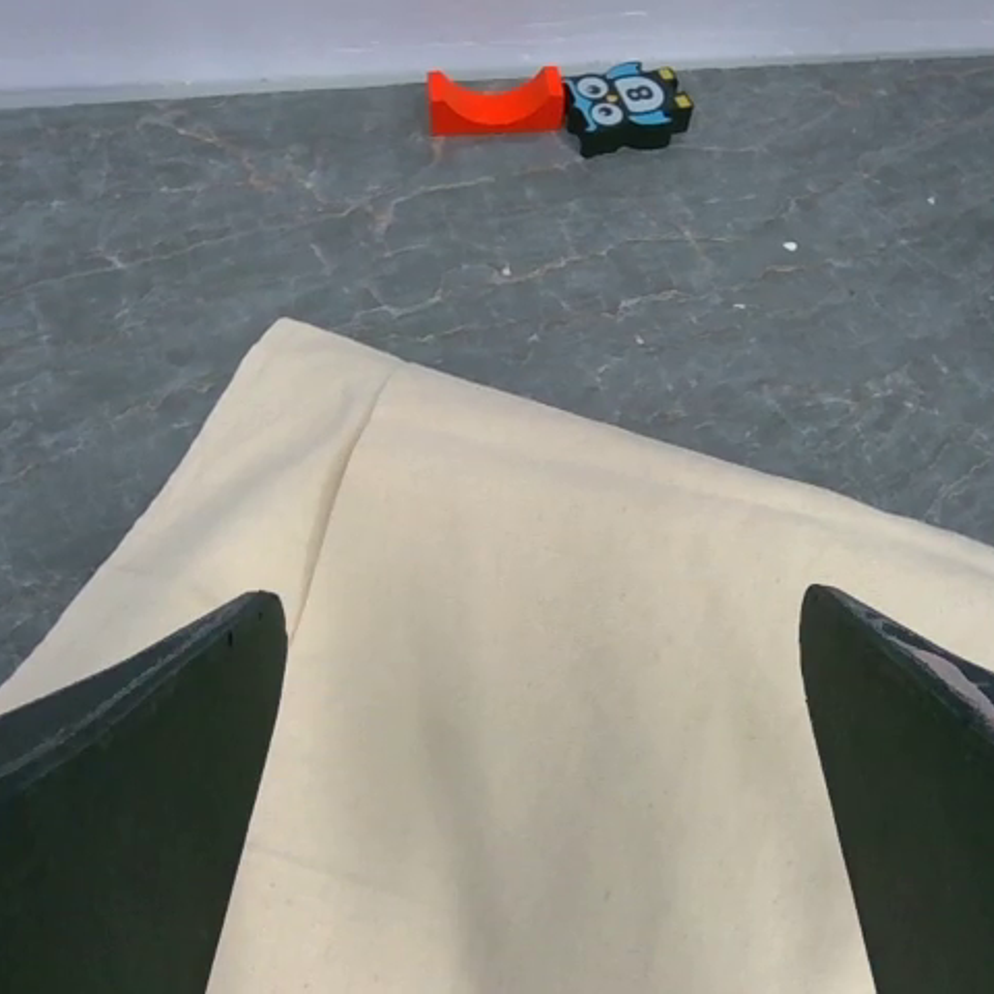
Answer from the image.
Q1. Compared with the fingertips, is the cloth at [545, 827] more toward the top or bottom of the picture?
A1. Bottom.

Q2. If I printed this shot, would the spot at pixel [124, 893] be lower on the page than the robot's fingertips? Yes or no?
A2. Yes.

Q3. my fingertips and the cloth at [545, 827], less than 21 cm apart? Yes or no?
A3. Yes.

